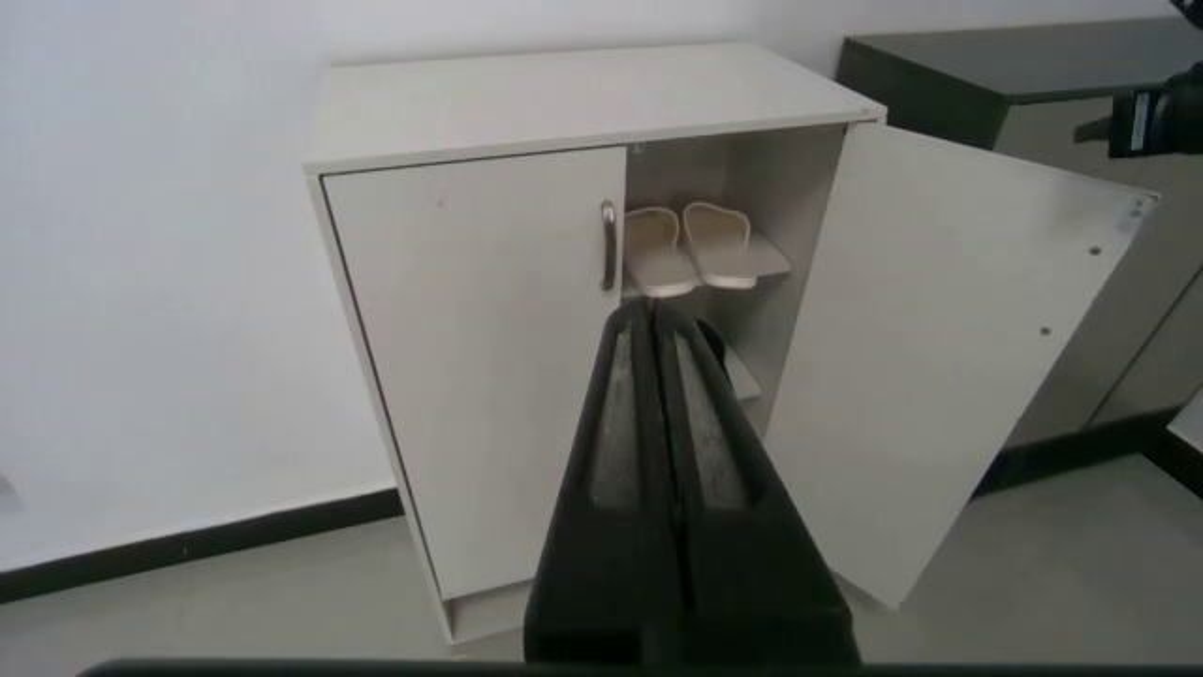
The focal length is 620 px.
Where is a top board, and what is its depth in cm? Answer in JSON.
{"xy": [461, 110], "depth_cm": 51.2}
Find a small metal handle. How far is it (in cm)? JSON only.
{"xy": [608, 205], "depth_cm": 51.8}
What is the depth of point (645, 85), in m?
0.583
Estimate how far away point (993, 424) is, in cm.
61.5
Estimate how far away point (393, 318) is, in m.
0.515
